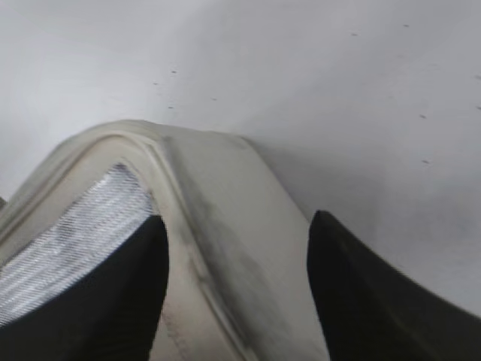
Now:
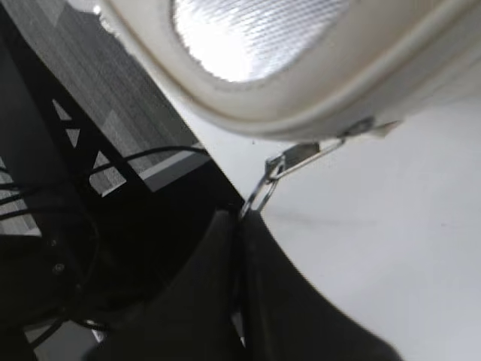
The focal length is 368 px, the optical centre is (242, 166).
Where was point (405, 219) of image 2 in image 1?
out of view
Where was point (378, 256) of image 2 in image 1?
out of view
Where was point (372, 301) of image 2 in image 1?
out of view
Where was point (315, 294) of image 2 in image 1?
on the gripper
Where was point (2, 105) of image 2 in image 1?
out of view
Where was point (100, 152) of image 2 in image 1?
out of view
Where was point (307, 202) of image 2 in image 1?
out of view
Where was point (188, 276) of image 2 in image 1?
on the gripper
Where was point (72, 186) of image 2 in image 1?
out of view
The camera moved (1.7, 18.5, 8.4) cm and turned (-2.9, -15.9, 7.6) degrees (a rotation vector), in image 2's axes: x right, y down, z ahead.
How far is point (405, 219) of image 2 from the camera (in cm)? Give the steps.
In image 1: out of view, so can't triangulate
Estimated depth ≈ 20.9 cm
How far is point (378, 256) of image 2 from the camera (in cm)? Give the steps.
In image 1: out of view, so can't triangulate
Estimated depth ≈ 22.1 cm
